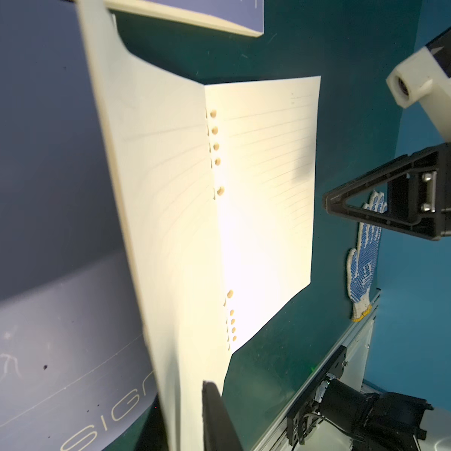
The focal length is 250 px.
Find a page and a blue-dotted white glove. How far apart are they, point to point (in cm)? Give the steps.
Page: at (261, 115), depth ≈ 19.8 cm
Blue-dotted white glove: at (362, 260), depth ≈ 43.9 cm
Gap in the image plane ≈ 27.5 cm
Depth gap = 43.9 - 19.8 = 24.1 cm
Distance = sqrt(gap in the image plane^2 + depth gap^2) = sqrt(27.5^2 + 24.1^2) = 36.6 cm
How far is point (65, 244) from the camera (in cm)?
12.5
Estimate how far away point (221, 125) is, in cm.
17.2
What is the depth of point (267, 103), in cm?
19.9
